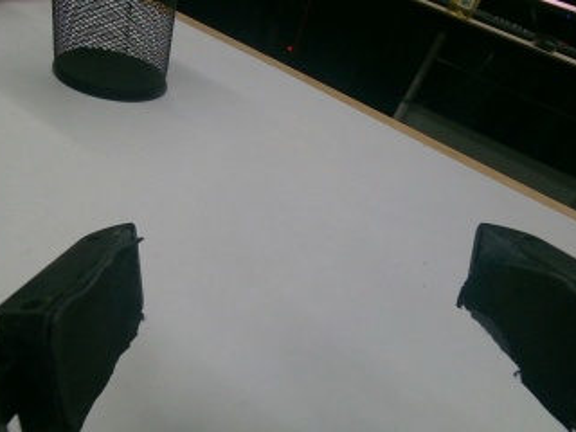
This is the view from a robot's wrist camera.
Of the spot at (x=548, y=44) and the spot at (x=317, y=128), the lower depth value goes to the spot at (x=317, y=128).
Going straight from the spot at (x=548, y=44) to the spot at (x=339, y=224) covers 120 cm.
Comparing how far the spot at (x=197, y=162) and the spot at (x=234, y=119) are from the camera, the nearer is the spot at (x=197, y=162).
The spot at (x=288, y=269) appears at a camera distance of 20 cm.
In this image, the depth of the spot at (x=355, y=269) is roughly 21 cm.
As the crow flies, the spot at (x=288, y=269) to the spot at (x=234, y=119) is 16 cm.
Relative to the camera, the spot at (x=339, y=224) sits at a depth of 24 cm.
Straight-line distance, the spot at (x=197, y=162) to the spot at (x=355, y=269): 12 cm.
